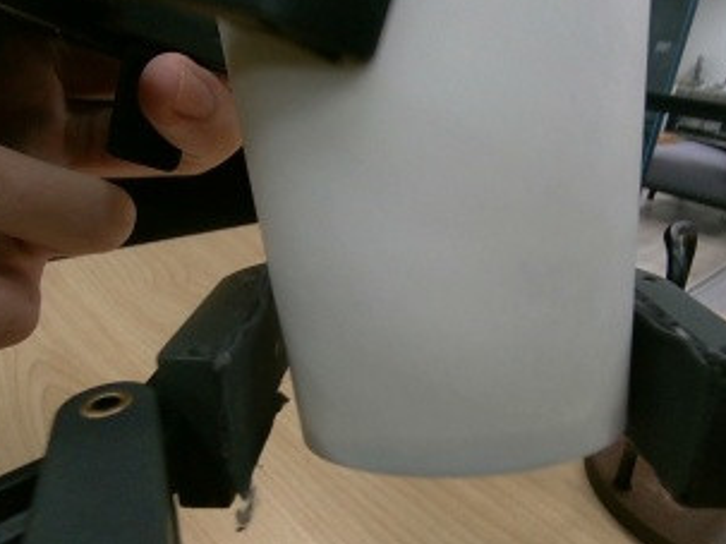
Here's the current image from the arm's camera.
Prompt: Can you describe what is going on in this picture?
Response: A plain whitish cup is held between two dark gripper jaws above a light wooden table. Part of a person's hand is visible on the left, next to some black equipment. On the right, part of a room with a grey seat can be seen in the background.

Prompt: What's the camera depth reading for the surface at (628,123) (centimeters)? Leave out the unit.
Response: 6.1

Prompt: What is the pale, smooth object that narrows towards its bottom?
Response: It looks like a plain white cup.

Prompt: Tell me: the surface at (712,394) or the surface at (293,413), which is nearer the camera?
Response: surface at (712,394)

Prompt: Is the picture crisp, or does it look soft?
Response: It looks somewhat soft and grainy, without much fine detail.

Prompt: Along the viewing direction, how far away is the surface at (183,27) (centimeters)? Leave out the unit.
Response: 13.0

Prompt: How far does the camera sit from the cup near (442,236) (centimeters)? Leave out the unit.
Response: 5.9

